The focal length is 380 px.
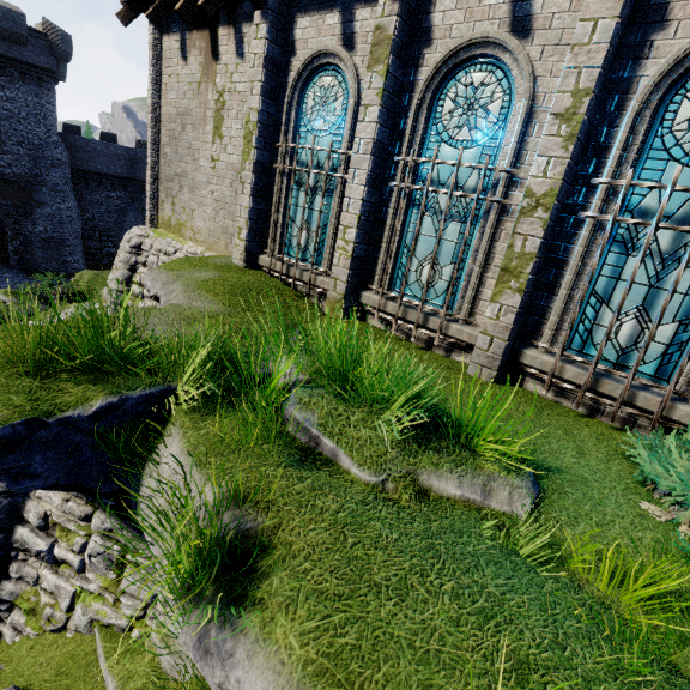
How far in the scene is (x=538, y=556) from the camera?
9.78 ft

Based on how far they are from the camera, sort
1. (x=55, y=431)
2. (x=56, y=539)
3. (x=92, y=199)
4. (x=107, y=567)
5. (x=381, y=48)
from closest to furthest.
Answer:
(x=55, y=431), (x=107, y=567), (x=56, y=539), (x=381, y=48), (x=92, y=199)

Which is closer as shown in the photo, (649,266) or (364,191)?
(649,266)

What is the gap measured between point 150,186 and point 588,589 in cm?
1301

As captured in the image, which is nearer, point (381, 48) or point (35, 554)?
point (35, 554)

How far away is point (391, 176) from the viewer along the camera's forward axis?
661 centimetres

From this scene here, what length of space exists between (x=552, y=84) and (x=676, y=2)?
1296mm

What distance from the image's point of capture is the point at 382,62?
589 cm

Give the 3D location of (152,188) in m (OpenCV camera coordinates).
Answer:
(-5.68, -4.63, 11.28)

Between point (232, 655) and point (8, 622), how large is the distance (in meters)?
4.49

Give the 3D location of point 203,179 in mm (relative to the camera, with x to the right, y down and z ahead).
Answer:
(-3692, -4327, 9915)

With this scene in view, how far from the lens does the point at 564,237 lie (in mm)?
5168

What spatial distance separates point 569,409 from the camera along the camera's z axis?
5.45 meters

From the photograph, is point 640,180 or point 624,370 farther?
point 624,370

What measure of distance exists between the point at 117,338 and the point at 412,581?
3.79 metres

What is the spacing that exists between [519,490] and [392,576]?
162 centimetres

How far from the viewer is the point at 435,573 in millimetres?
2617

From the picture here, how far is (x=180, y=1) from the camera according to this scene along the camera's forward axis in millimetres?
8314

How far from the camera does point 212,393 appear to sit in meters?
3.88

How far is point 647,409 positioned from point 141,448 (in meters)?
5.89

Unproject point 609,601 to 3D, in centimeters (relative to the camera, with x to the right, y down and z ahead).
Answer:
(199, 193, 291)

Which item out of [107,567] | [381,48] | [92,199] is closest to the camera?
[107,567]

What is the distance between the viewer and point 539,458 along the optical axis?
4.19 meters
